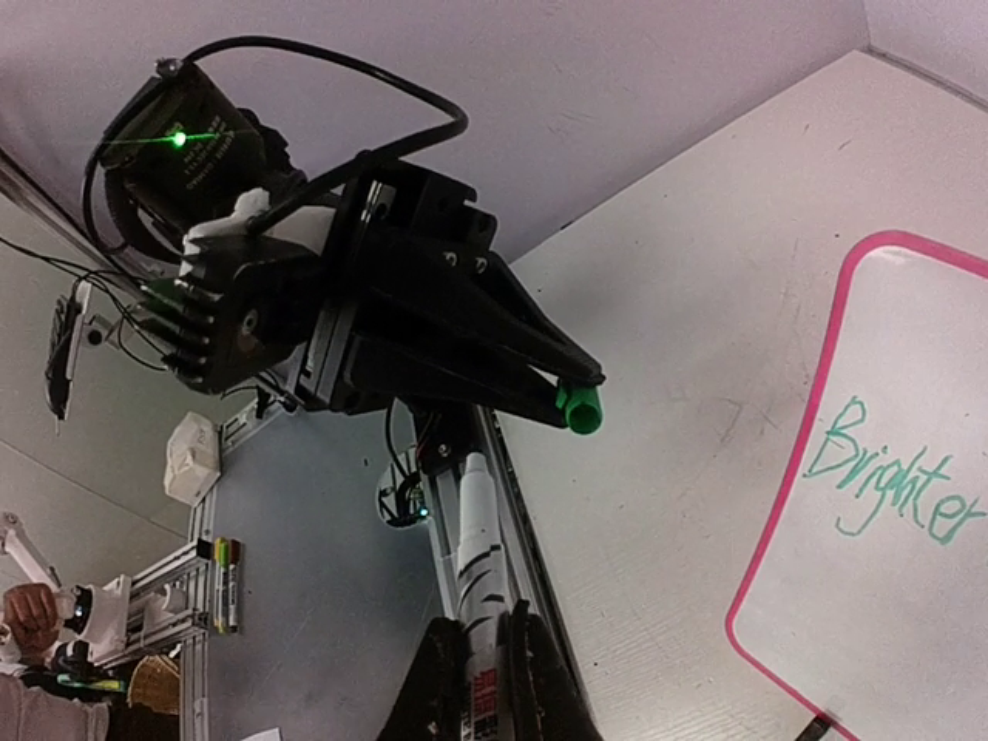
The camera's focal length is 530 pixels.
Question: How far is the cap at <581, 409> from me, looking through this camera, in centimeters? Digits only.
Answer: 16

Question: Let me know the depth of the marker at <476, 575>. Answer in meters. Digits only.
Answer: 0.10

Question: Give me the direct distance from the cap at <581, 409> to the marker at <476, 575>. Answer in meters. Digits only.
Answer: 0.07

